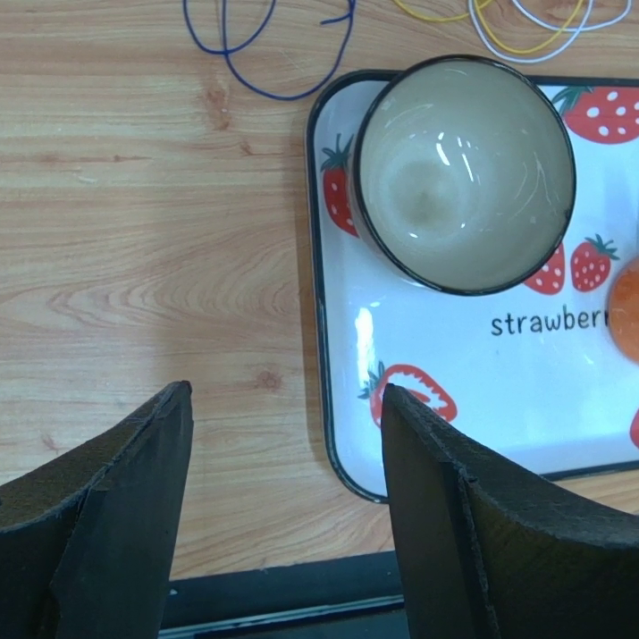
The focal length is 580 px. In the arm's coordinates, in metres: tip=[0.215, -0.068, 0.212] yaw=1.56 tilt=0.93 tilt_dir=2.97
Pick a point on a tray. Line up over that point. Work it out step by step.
Tray: at (509, 360)
Spot straight below the gripper: (217, 371)
Offset right in the image ≈ 0.195 m
Offset up in the image ≈ 0.007 m
Image right, in the arm's axes = (cos(yaw), sin(yaw)) = (cos(1.56), sin(1.56)) = (0.011, 1.000)
Image up, in the arm's axes = (-sin(yaw), cos(yaw)) = (-1.000, 0.011)
Move = offset right * image right + offset up * image up = 0.195 * (0.011, 1.000) + 0.007 * (-1.000, 0.011) = (-0.005, 0.195) m
New position = tip + move = (0.215, -0.068) + (-0.005, 0.195) = (0.210, 0.127) m
Length of the move = sqrt((-0.005)^2 + 0.195^2) = 0.195 m
Lined up to begin with (within 0.02 m)? 0.195 >= 0.02, so no
